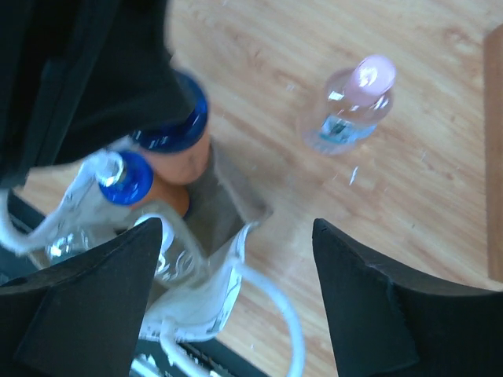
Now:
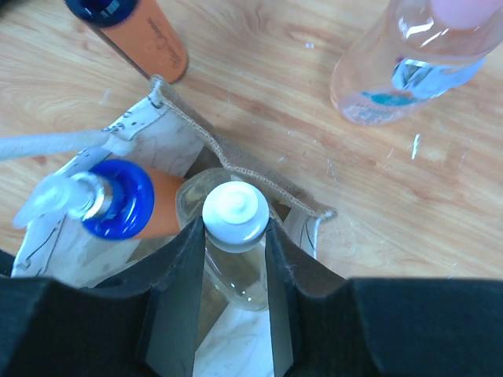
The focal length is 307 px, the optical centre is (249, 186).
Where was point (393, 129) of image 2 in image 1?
[339, 160]
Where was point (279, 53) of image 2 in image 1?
[266, 89]
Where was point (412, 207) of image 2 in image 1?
[343, 220]
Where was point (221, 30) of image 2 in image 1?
[227, 64]
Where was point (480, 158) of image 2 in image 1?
[398, 192]
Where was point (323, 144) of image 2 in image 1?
[287, 162]
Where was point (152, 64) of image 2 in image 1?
hidden
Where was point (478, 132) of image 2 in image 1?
[399, 173]
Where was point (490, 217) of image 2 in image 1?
[398, 237]
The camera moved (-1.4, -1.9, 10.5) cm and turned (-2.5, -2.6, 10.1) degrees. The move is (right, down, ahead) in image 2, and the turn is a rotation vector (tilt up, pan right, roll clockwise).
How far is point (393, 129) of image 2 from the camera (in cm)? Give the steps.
In image 1: (339, 160)
Lens distortion: small
With the camera's turn undone = (339, 160) rotated by (2.5, 2.6, -10.1) degrees = (348, 129)
Disparity in x = 348 - 393 = -45 px
Pixels from centre = 348 - 249 = 99 px
Depth = (focal length · move right - pixels from centre · move ahead) / disparity = (307 · (-1.4) - 99 · 10.5) / (-45) = (-429.8 - 1039.5) / (-45) = -1469.3 / (-45) = 32.7 cm
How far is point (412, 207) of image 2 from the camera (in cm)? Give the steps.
In image 1: (343, 220)
Lens distortion: small
With the camera's turn undone = (343, 220) rotated by (2.5, 2.6, -10.1) degrees = (362, 189)
Disparity in x = 362 - 412 = -50 px
Pixels from centre = 362 - 249 = 113 px
Depth = (focal length · move right - pixels from centre · move ahead) / disparity = (307 · (-1.4) - 113 · 10.5) / (-50) = (-429.8 - 1186.5) / (-50) = -1616.3 / (-50) = 32.3 cm
